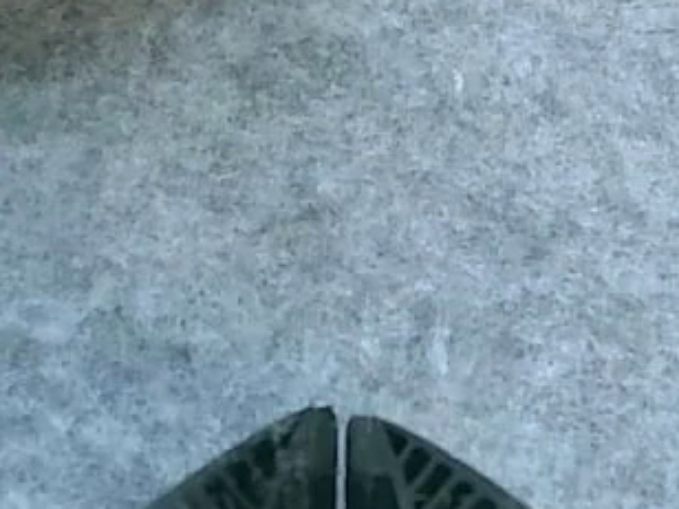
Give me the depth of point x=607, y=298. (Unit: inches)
6.6 inches

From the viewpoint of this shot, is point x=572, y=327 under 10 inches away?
Yes

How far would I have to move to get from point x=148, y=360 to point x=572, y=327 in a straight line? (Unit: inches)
2.8 inches

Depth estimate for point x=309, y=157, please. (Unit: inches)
7.0 inches

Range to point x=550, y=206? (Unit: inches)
6.8 inches

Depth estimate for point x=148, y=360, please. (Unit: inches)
6.5 inches

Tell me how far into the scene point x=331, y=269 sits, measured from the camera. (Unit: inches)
6.7 inches

